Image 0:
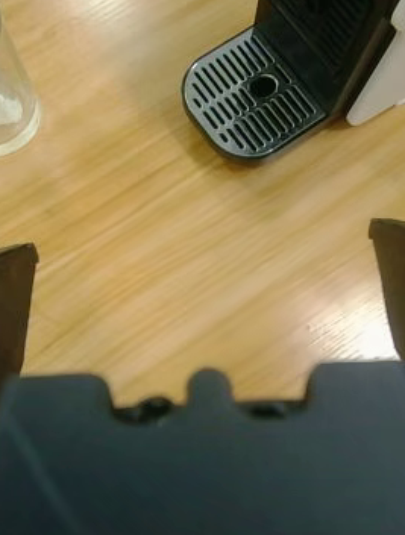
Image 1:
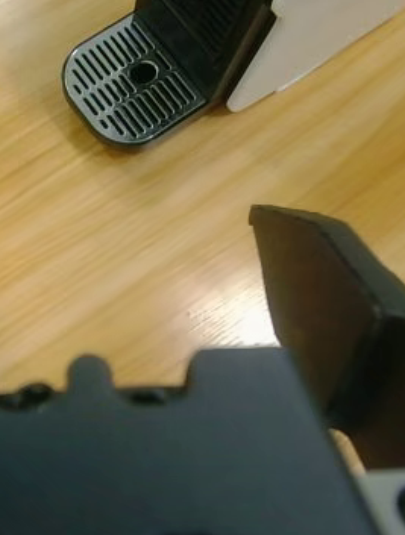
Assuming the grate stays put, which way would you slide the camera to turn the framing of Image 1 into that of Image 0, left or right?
left

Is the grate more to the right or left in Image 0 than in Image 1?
right

